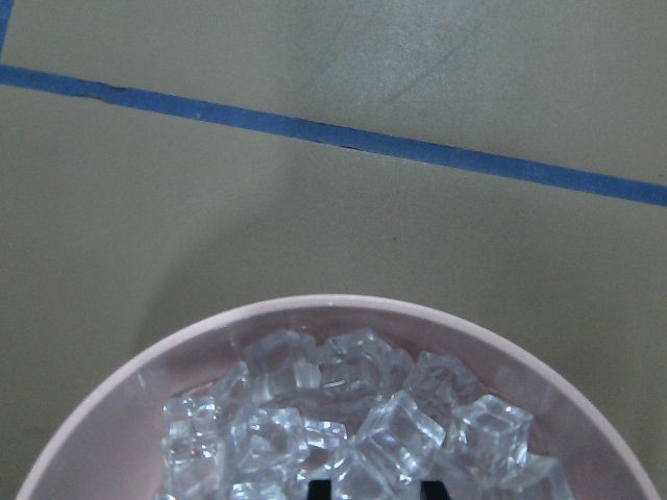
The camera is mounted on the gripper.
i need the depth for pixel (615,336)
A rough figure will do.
The camera is 9 inches from pixel (615,336).
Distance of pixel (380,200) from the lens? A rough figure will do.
Approximately 9 inches.
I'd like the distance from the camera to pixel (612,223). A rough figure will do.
Estimated at 9 inches.
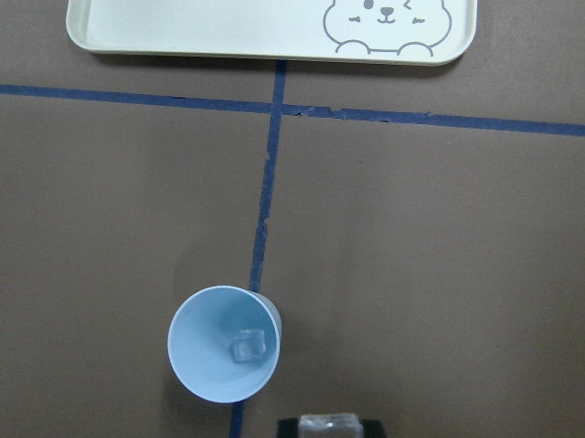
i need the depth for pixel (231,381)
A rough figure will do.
The camera is 12 inches from pixel (231,381).
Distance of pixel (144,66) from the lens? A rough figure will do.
Approximately 16 inches.
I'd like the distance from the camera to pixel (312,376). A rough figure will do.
Estimated at 14 inches.
